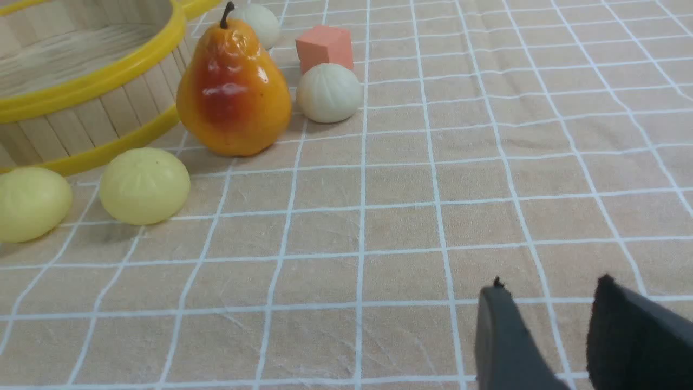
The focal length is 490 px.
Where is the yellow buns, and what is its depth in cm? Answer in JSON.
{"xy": [32, 202], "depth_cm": 31.4}
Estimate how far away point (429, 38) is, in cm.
44.2
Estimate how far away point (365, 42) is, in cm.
46.1
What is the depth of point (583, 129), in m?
0.313
